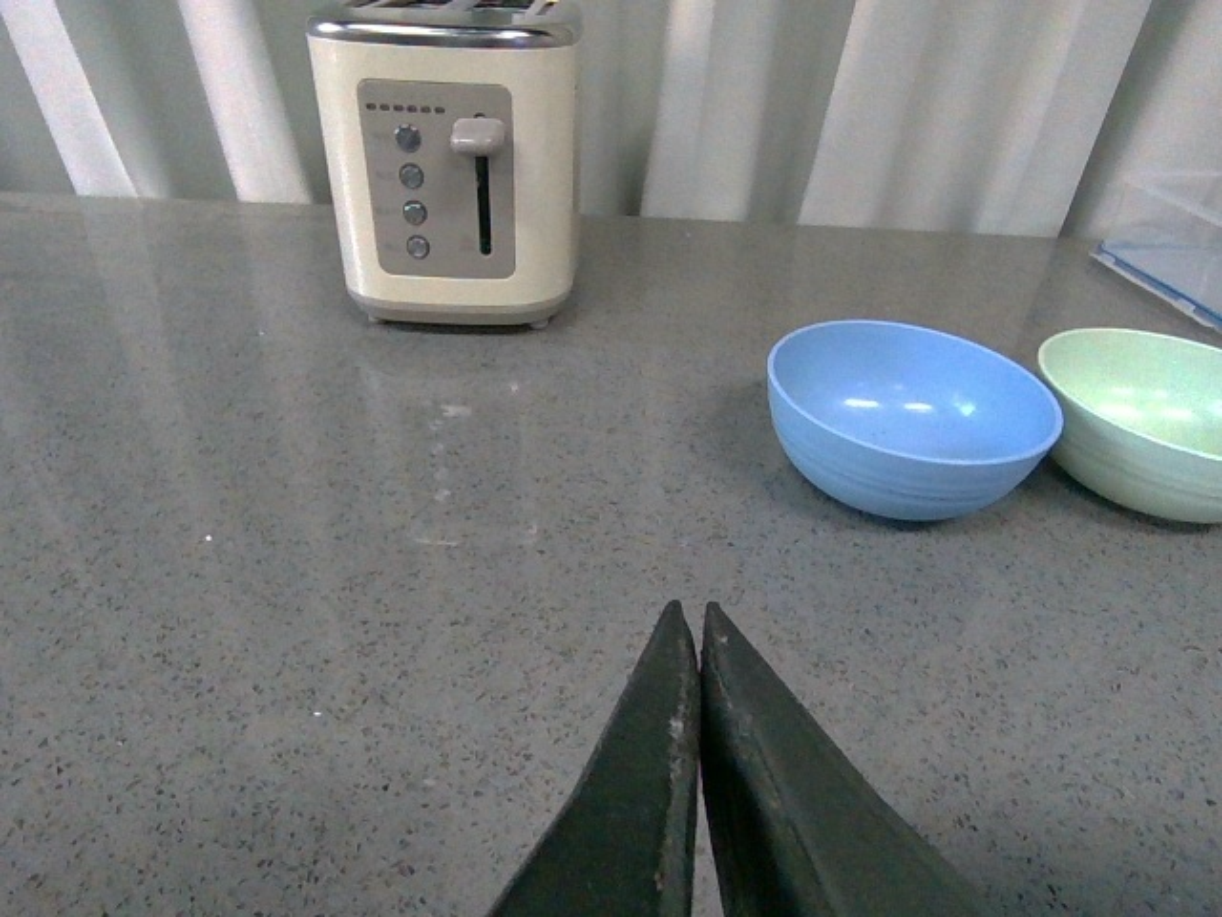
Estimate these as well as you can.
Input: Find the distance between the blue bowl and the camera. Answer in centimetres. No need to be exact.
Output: 41 centimetres.
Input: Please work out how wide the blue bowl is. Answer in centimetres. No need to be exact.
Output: 12 centimetres.
